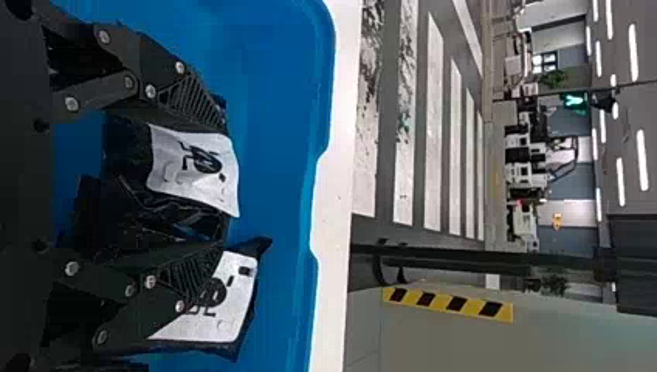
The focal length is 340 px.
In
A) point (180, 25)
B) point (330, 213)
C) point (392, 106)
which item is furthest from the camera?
point (392, 106)

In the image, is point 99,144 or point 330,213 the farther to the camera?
point 330,213

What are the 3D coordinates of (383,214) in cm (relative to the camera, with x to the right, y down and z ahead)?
(34.5, 20.6, 231.4)

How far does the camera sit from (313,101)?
269 millimetres

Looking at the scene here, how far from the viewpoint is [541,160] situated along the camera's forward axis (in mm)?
6702

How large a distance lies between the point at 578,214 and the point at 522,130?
75.78 inches

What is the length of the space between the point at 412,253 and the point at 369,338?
0.890 metres

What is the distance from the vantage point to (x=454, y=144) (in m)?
4.094

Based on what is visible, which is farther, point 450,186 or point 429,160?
point 450,186

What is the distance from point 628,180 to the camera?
209.69 inches

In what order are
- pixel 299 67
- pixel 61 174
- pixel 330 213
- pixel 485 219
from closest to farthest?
pixel 61 174 → pixel 299 67 → pixel 330 213 → pixel 485 219

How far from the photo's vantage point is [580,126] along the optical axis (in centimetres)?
634.8

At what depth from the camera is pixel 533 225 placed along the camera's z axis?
678.5 centimetres

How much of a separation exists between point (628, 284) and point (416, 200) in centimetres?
179.3

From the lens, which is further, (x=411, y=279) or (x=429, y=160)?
(x=429, y=160)

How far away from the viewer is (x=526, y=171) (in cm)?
684.5

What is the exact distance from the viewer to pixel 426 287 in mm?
2280

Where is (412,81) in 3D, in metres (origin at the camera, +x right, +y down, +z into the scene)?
(0.690, -0.895, 2.906)

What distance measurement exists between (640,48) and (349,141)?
702.4cm

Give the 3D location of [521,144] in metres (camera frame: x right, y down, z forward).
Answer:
(3.848, -0.815, 6.839)

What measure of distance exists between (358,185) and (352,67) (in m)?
1.574

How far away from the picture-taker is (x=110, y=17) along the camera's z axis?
202mm

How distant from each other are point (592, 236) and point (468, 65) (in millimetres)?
4193
